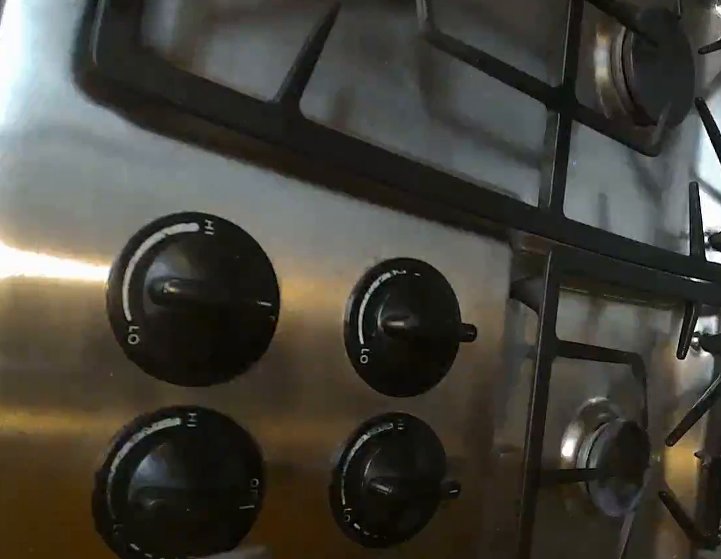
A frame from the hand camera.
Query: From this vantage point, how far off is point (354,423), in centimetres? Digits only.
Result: 30.2
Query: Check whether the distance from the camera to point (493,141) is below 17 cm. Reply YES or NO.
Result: NO
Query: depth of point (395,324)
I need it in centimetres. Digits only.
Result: 30.2
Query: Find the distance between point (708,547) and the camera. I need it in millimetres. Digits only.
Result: 447
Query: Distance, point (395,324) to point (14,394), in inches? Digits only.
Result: 6.1
